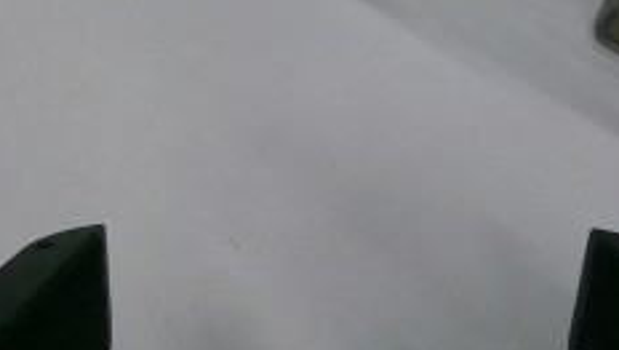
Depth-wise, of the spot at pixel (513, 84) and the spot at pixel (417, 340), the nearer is the spot at pixel (417, 340).
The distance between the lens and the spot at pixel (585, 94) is 17.8 cm.
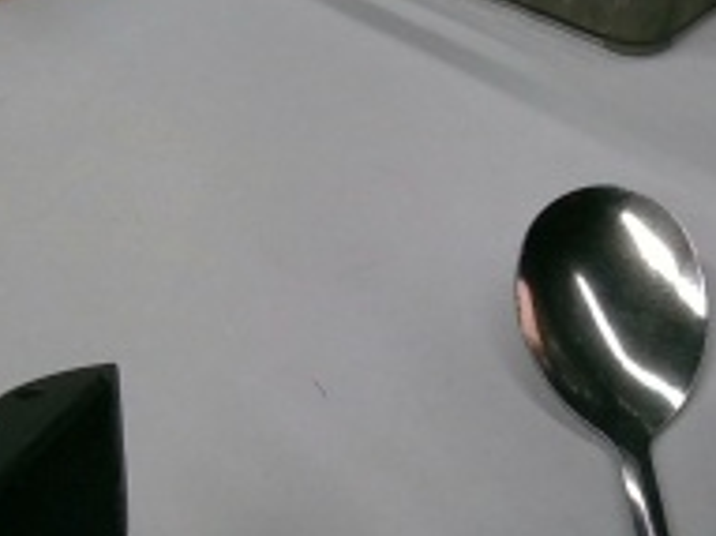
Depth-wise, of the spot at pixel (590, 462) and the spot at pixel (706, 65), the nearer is the spot at pixel (590, 462).
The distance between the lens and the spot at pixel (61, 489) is 7.5 cm.
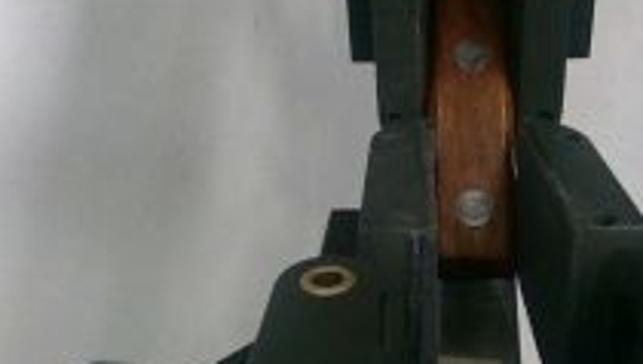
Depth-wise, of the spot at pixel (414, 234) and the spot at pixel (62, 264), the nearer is the spot at pixel (414, 234).
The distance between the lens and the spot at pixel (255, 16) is 17.8 cm.
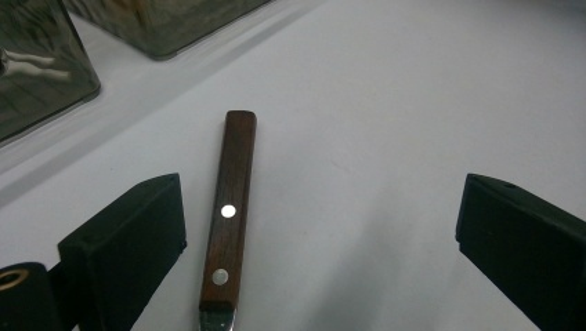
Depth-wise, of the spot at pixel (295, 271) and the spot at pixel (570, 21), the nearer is the spot at pixel (295, 271).
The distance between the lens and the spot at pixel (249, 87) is 18.7 cm.
